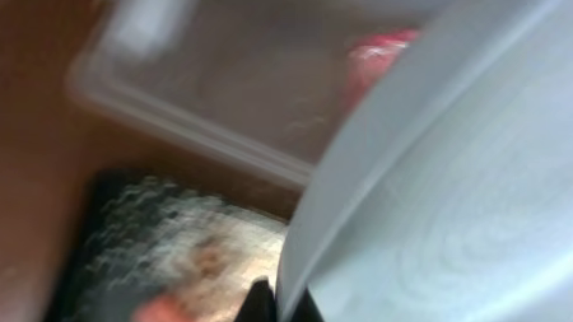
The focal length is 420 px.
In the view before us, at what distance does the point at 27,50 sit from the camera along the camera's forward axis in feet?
1.32

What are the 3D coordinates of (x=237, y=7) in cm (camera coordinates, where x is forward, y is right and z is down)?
(38.6, -4.6, -14.5)

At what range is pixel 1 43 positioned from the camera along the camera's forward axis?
1.327ft

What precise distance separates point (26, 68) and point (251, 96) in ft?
0.75

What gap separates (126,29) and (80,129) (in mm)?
125

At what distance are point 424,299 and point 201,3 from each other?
342 millimetres

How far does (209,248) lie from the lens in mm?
359

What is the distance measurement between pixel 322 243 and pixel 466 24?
0.04 m

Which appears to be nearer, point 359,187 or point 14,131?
point 359,187

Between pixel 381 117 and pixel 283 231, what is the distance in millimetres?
299

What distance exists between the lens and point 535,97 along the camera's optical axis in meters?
0.09

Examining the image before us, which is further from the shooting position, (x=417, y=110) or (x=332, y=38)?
(x=332, y=38)

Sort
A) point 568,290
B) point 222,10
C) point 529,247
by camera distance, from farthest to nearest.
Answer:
point 222,10 → point 568,290 → point 529,247

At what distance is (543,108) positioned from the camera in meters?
0.10

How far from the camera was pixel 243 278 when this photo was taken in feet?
1.15

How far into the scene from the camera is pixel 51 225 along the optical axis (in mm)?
382

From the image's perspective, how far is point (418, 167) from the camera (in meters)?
0.10

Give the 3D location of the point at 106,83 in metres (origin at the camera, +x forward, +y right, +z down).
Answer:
(0.390, -0.172, -0.074)

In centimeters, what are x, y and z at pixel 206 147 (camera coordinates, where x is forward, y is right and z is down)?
(37.7, -7.3, -1.3)

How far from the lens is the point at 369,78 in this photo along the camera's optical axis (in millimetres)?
361

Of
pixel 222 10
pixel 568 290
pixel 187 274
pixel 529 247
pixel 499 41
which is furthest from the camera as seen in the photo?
pixel 222 10

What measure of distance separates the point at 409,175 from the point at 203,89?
0.31 meters

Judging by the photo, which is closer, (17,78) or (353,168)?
(353,168)
